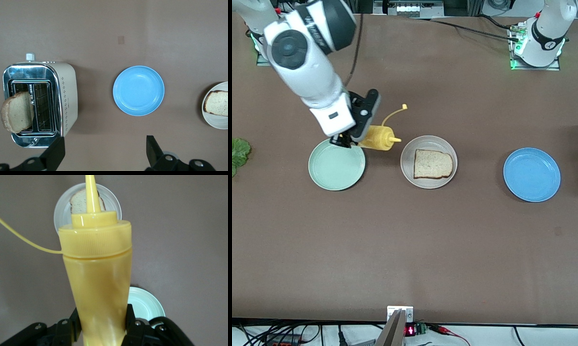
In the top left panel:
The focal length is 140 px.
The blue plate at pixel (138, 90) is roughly 20 cm across.
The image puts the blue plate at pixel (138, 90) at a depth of 55 cm.
